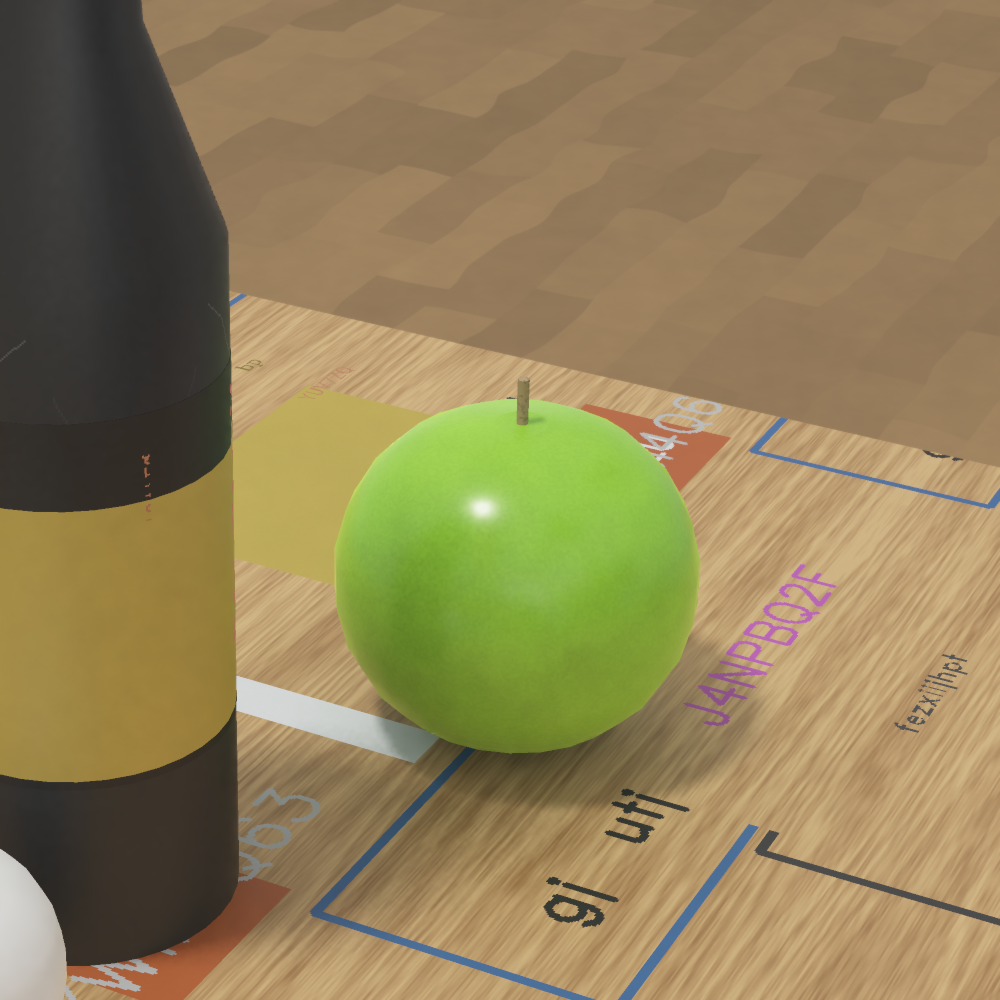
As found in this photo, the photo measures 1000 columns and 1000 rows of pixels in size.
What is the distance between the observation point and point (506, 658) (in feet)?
1.86

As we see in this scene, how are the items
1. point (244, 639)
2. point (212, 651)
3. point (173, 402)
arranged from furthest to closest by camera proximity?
point (244, 639) → point (212, 651) → point (173, 402)

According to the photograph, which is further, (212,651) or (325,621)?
(325,621)

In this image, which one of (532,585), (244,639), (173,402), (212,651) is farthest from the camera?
(244,639)

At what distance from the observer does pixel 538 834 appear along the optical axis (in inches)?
22.81

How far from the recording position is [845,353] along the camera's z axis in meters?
2.28

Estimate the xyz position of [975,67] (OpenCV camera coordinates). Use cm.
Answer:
(50.1, -45.5, 294.7)

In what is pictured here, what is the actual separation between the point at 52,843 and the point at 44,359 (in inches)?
3.91

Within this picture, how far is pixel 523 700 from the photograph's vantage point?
1.879 feet

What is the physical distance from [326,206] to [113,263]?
6.827ft

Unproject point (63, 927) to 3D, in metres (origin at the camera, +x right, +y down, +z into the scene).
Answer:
(-0.083, 0.081, 0.531)

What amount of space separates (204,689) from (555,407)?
0.11 m

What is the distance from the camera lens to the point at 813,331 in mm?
2322

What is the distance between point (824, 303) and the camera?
2.38m

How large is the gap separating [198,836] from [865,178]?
7.144 ft

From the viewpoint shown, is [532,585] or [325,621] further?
[325,621]

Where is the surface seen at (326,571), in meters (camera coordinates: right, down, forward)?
(-0.042, 0.017, 0.677)

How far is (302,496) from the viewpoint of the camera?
0.71 metres

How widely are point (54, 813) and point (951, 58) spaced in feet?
8.43

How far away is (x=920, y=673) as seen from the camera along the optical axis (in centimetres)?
64.2

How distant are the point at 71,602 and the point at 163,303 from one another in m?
0.06

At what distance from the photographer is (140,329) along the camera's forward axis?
480mm

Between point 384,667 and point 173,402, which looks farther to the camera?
point 384,667
